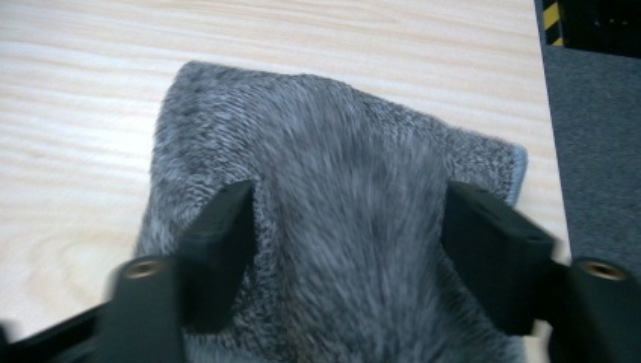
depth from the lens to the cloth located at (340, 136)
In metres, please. ~0.12 m
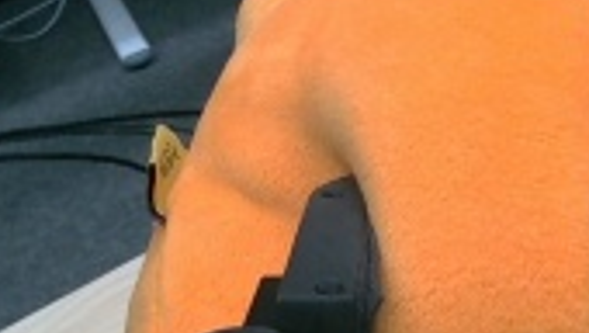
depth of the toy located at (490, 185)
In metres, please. ~0.09 m
